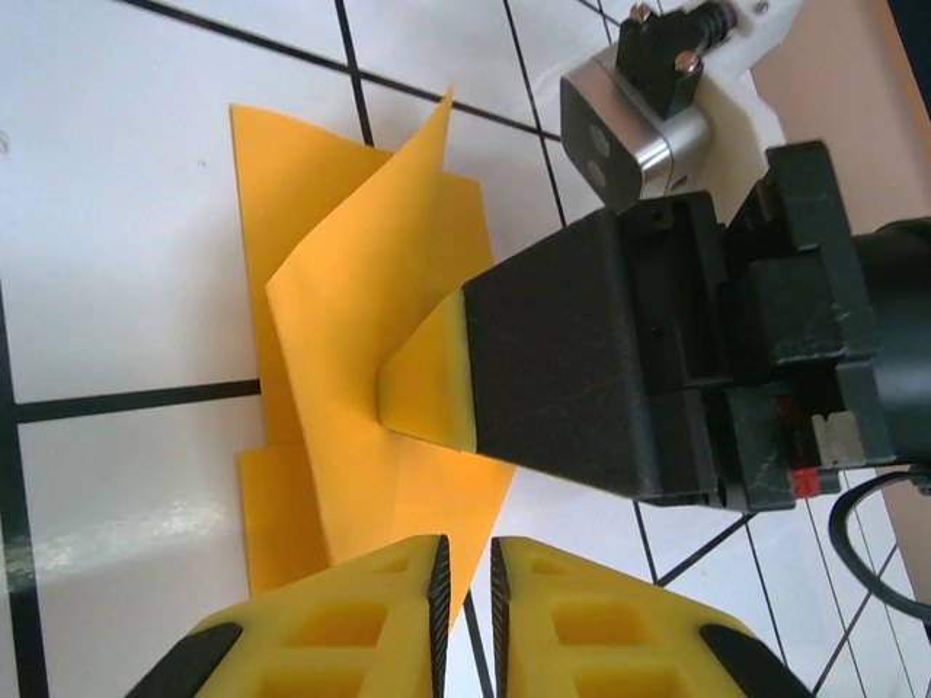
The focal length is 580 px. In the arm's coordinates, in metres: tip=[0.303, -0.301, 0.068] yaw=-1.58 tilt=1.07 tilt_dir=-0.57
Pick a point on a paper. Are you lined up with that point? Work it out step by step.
Paper: at (349, 277)
Spot straight below the gripper: (294, 567)
Error right in the picture ≈ 0.003 m
Error up in the picture ≈ 0.074 m
Picture right, in the arm's axes = (cos(yaw), sin(yaw)) = (cos(-1.58), sin(-1.58)) = (-0.009, -1.000)
Picture up, in the arm's axes = (-sin(yaw), cos(yaw)) = (1.000, -0.009)
Move = error right × picture right + error up × picture up = 0.003 × (-0.009, -1.000) + 0.074 × (1.000, -0.009) = (0.074, -0.004) m
New position = tip + move = (0.303, -0.301) + (0.074, -0.004) = (0.377, -0.305) m
Distance to move = √(0.074² + (-0.004)²) = 0.074 m
Lined up (within 0.02 m)? 0.074 ≥ 0.02, so no
